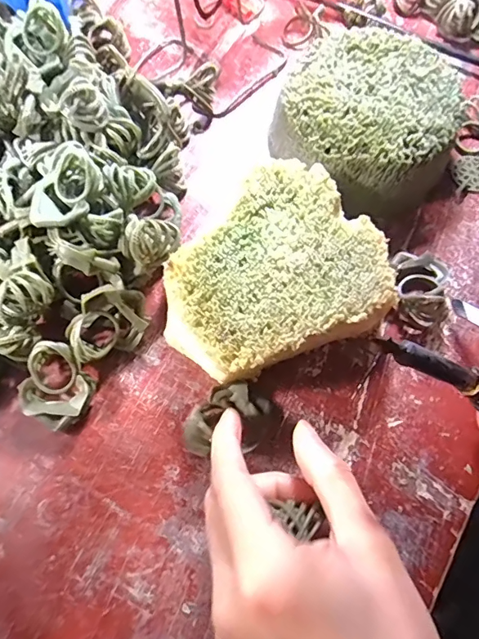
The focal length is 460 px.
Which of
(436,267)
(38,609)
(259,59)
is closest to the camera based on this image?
(38,609)

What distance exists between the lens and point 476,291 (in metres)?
0.263

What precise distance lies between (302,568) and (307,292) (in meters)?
0.116

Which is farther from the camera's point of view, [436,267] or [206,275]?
[436,267]

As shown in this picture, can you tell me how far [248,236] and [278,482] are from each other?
0.116 meters

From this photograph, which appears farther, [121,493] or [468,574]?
[468,574]

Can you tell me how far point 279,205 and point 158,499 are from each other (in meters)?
0.159

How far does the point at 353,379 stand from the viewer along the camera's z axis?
244 millimetres

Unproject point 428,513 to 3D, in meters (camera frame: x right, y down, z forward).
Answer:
(0.091, 0.093, 0.220)

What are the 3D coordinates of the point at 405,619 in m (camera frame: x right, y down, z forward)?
(0.054, 0.097, 0.148)

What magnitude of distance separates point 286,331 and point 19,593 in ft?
0.558

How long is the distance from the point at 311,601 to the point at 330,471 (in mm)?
49

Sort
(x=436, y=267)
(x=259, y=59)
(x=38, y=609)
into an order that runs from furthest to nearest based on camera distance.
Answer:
(x=259, y=59) → (x=436, y=267) → (x=38, y=609)

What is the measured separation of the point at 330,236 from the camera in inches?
8.93

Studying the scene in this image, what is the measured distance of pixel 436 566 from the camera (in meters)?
0.212

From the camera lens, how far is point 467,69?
0.320 m

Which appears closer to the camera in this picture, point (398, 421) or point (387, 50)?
point (398, 421)

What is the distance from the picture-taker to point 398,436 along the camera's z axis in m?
0.233

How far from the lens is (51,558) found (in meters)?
0.212

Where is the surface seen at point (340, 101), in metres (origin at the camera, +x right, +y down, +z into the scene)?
(0.056, -0.121, 0.253)

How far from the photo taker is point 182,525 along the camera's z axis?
218 millimetres

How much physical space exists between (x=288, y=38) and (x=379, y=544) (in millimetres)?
328

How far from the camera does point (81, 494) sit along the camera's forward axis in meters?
0.223
